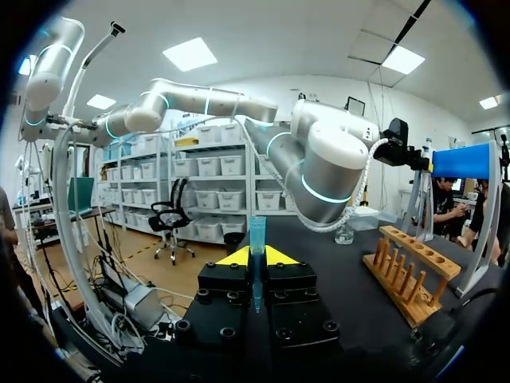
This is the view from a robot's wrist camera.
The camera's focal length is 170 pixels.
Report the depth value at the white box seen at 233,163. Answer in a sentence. From the viewpoint of this photo, the white box seen at 233,163 is 2.001 meters away.
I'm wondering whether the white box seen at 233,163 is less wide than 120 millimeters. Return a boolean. False
